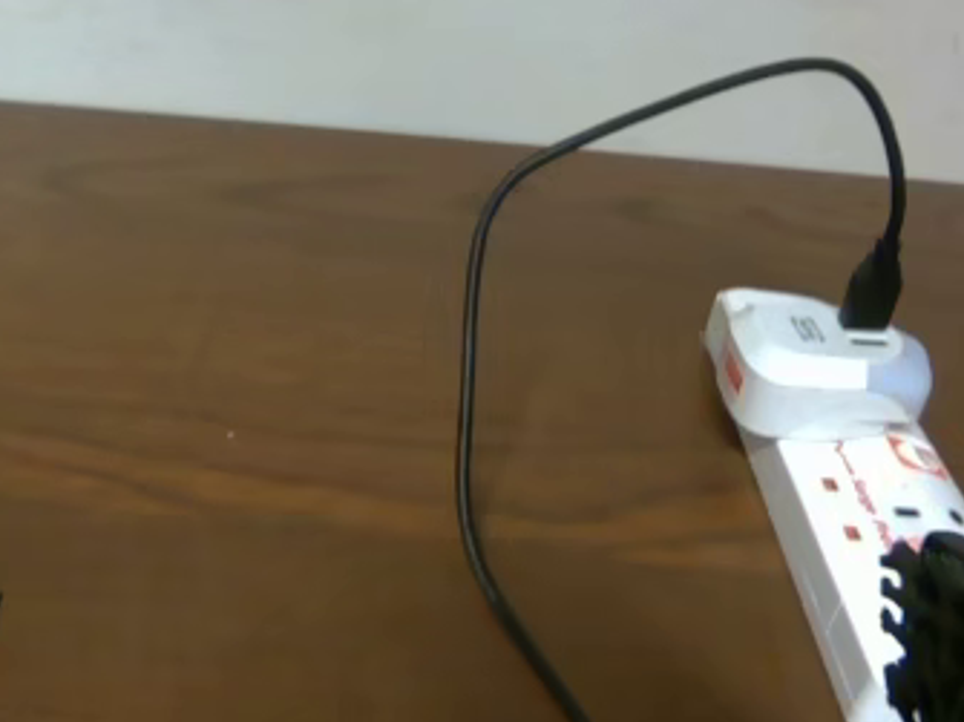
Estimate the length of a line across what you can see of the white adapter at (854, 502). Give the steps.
True span ≈ 6.0 cm
Edge pixels: (777, 532), (944, 468)
Span in pixels = √((944 - 777)² + (532 - 468)²) = 179 px
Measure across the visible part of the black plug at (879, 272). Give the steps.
True span ≈ 3.5 cm
Edge pixels: (860, 330), (890, 240)
Span in pixels = √((890 - 860)² + (330 - 240)²) = 95 px
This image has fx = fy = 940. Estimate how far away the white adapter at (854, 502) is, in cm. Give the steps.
Depth = focal length × true span / span in pixels = 940 × 6.0 / 179 = 31.5 cm
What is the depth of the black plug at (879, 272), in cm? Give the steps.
Depth = focal length × true span / span in pixels = 940 × 3.5 / 95 = 34.6 cm
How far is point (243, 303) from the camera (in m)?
0.432
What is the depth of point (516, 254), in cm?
48.5
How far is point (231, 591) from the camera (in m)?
0.294
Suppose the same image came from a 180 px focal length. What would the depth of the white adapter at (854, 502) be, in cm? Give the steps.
Depth = focal length × true span / span in pixels = 180 × 6.0 / 179 = 6.0 cm
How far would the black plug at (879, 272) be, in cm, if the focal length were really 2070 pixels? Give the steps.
Depth = focal length × true span / span in pixels = 2070 × 3.5 / 95 = 76.3 cm
